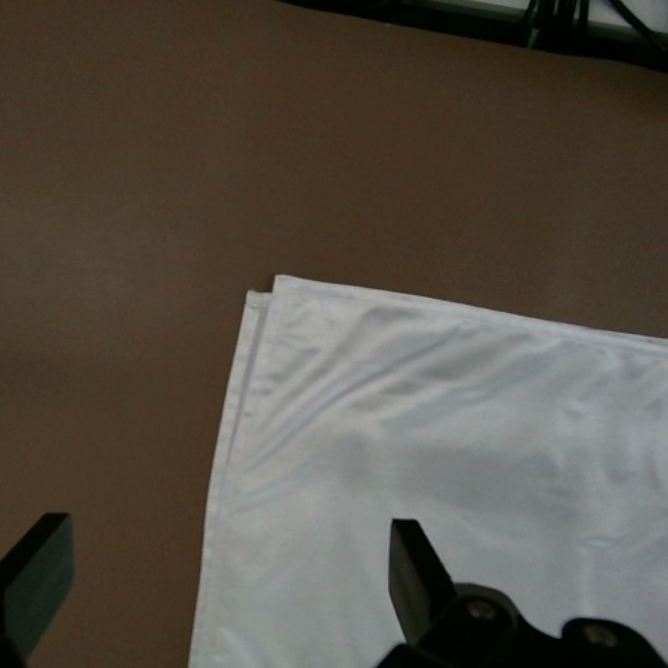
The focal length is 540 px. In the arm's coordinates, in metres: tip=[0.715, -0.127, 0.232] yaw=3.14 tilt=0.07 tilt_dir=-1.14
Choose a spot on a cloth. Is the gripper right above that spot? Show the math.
Cloth: at (542, 444)
Going straight down, the gripper lands at: (262, 417)
Offset right in the picture ~ 0.202 m
Offset up in the picture ~ -0.024 m
Picture right, in the arm's axes = (cos(yaw), sin(yaw)) = (cos(3.14), sin(3.14)) = (-1.000, 0.002)
Picture up, in the arm's axes = (-sin(yaw), cos(yaw)) = (-0.002, -1.000)
Move = offset right * picture right + offset up * picture up = 0.202 * (-1.000, 0.002) + (-0.024) * (-0.002, -1.000) = (-0.202, 0.024) m
New position = tip + move = (0.715, -0.127) + (-0.202, 0.024) = (0.513, -0.103) m
Length of the move = sqrt((-0.202)**2 + 0.024**2) = 0.203 m
Lined up (within 0.02 m)? 0.203 >= 0.02, so no
